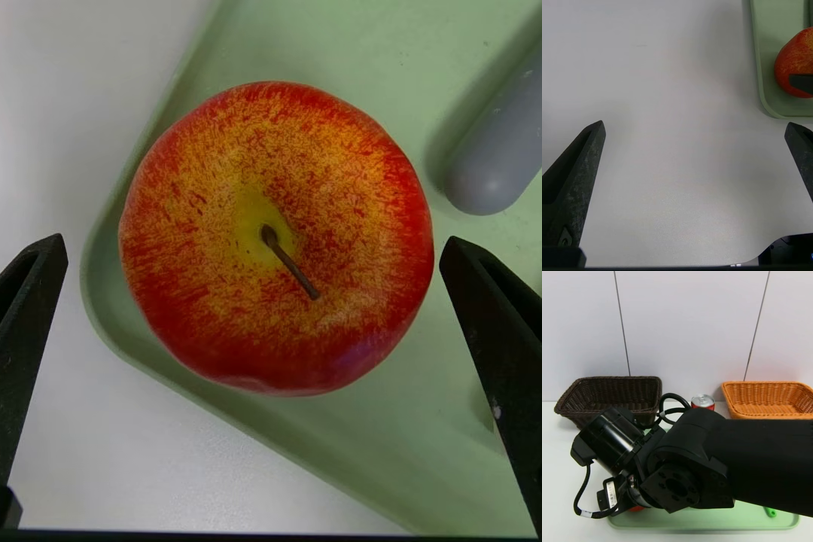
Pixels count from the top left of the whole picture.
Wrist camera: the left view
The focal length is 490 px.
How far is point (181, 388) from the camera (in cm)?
17.9
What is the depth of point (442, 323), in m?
0.168
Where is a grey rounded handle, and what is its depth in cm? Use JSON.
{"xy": [536, 113], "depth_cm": 13.9}
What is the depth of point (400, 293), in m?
0.104
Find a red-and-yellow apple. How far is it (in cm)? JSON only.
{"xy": [277, 237], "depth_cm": 11.3}
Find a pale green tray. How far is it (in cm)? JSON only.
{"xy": [401, 452], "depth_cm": 17.5}
